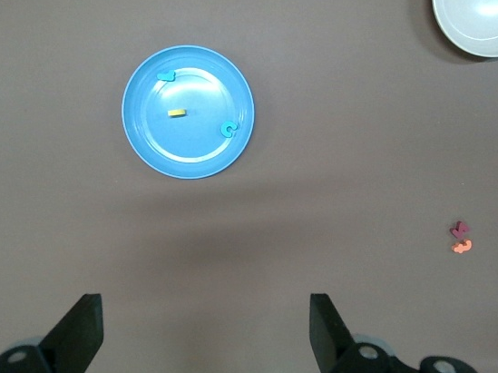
* **tool tip to the blue plate at pixel (187, 101):** 0.413 m
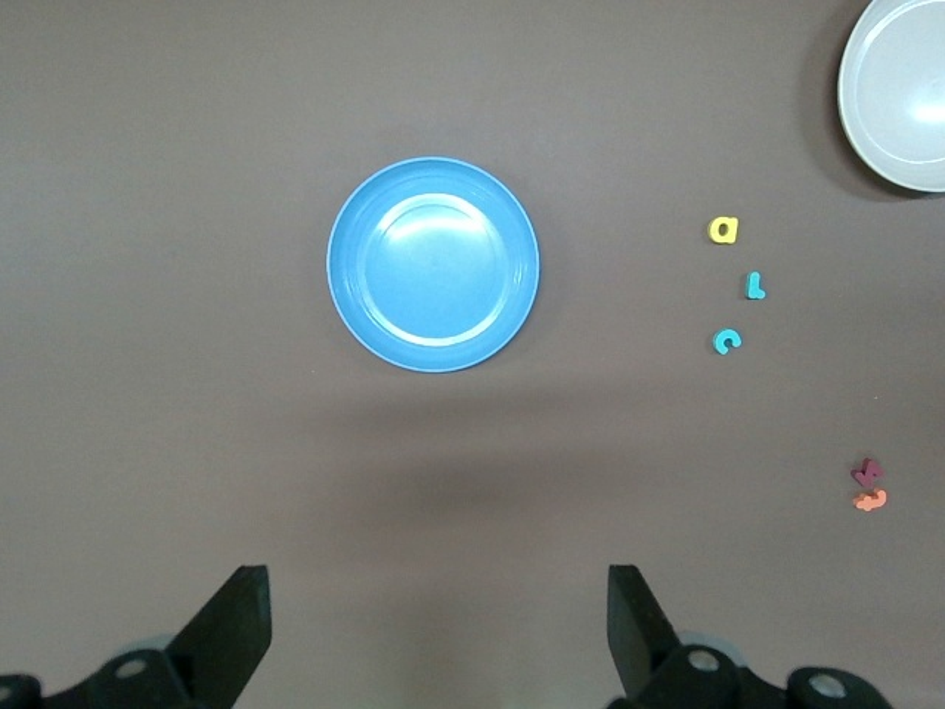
* **tool tip to the blue plate at pixel (431, 244):** 0.419 m
